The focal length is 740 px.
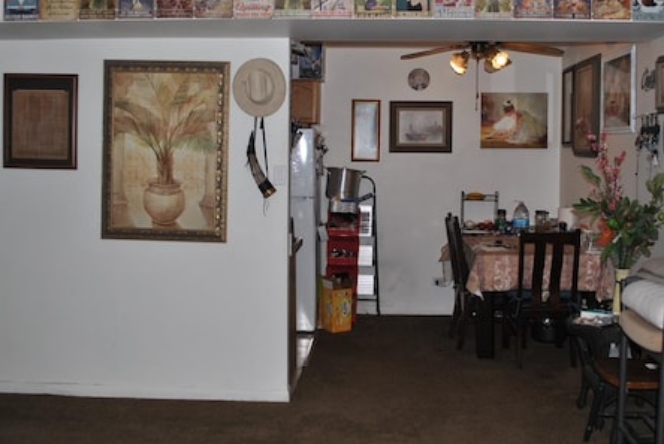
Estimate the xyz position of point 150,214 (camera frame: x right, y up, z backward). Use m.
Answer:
(-1.04, 0.05, -4.33)

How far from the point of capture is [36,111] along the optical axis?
435cm

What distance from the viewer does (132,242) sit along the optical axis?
4356 millimetres

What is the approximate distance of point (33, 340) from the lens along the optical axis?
176 inches

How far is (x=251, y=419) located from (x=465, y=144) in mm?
3537

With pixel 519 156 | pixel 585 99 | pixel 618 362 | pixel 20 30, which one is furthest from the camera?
pixel 519 156

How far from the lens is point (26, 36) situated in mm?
4212

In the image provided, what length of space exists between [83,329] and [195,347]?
664mm

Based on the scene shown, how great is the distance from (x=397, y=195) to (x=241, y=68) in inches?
112

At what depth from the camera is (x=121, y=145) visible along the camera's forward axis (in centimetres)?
432

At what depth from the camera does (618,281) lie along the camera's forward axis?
143 inches

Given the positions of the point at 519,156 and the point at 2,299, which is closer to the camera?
the point at 2,299

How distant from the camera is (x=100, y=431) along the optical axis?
3902 millimetres

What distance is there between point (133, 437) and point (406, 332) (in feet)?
9.00

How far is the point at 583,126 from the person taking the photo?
219 inches

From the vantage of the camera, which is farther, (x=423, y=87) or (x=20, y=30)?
(x=423, y=87)

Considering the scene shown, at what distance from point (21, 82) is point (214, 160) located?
122 centimetres

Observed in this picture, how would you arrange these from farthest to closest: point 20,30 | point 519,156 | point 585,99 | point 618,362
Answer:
point 519,156, point 585,99, point 20,30, point 618,362

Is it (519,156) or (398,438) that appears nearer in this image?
(398,438)

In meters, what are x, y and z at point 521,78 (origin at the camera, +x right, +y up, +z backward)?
(1.70, 1.29, -6.55)

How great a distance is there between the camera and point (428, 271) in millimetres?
6738

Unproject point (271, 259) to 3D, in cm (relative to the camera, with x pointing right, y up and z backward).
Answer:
(-34, -21, -429)

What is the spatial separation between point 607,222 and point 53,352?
320 cm
